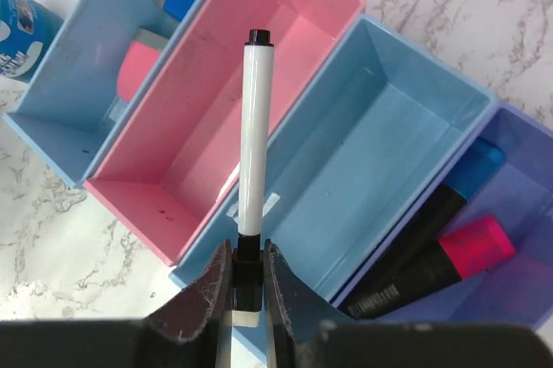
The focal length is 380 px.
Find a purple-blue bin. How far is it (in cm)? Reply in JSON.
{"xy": [518, 291], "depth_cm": 18.7}
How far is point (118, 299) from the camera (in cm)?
30.2
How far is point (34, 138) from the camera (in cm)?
22.8
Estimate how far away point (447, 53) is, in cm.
23.2
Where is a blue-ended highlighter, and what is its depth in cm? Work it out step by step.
Pixel: (481, 161)
Endpoints: (372, 290), (494, 146)
Size in pixels = sqrt((494 - 372)^2 + (290 - 146)^2) = 189 px
Real size: about 10.8 cm
Depth = focal length * real size / size in pixels = 380 * 10.8 / 189 = 21.7 cm
